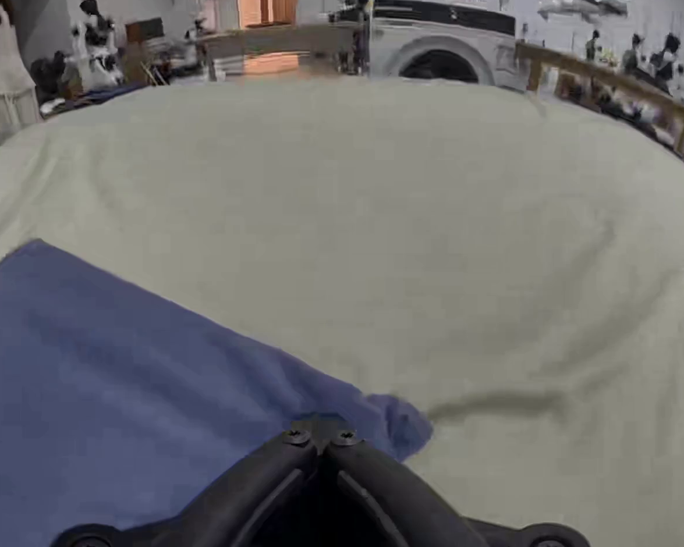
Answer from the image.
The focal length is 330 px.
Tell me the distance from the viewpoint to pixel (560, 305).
About 16.3 cm
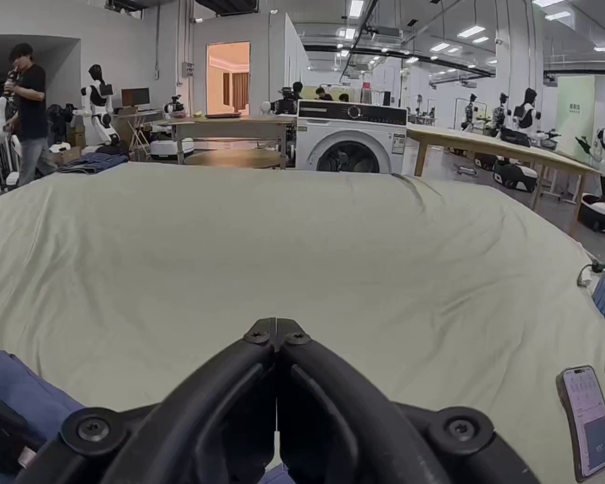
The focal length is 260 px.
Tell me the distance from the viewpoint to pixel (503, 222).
About 61.8 cm
